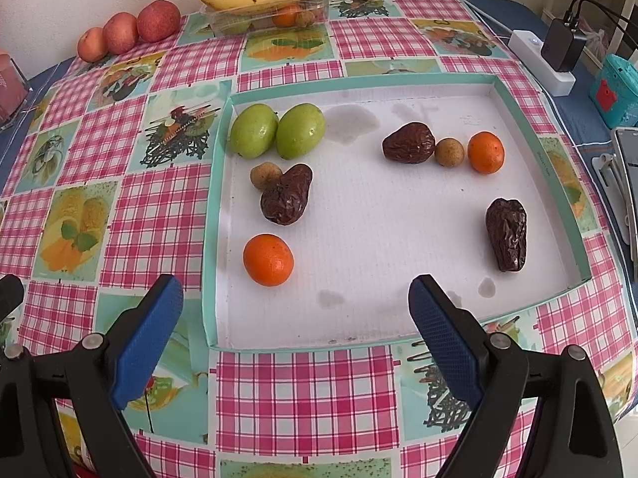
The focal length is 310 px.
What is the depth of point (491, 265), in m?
0.192
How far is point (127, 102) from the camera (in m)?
0.348
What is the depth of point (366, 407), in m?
0.159
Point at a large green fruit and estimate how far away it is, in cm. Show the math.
Location: (301, 126)
Opposite edges: (276, 141), (323, 118)
Size in the image = √((323 − 276)² + (141 − 118)²) = 52 px
Real size ≈ 4.4 cm
Depth = focal length × real size / size in the image = 310 × 4.4 / 52 = 26.2 cm
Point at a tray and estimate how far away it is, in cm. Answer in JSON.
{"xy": [379, 224], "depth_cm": 22.3}
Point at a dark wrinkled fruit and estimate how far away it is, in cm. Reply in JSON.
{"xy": [507, 219], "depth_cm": 17.7}
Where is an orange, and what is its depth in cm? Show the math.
Location: (268, 260)
Opposite edges: (256, 236), (280, 284)
Size in the image = √((280 − 256)² + (284 − 236)²) = 54 px
Real size ≈ 3.5 cm
Depth = focal length × real size / size in the image = 310 × 3.5 / 54 = 20.1 cm
